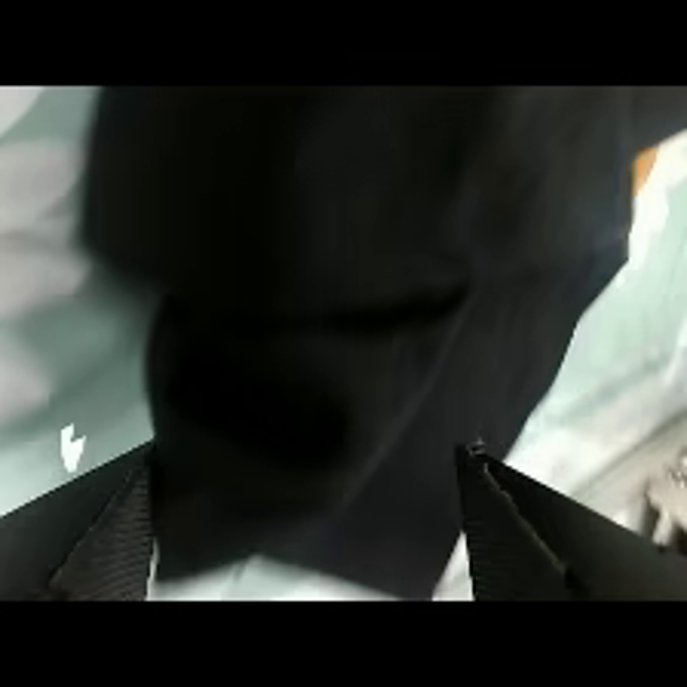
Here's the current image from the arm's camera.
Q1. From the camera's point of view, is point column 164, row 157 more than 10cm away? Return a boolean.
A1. true

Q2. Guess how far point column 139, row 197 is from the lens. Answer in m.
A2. about 0.162m

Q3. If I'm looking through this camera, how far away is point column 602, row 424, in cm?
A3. about 40.0cm

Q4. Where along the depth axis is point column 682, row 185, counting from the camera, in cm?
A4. about 36.6cm

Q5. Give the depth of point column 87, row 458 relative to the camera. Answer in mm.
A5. about 175mm

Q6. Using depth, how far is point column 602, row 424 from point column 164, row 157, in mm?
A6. about 313mm

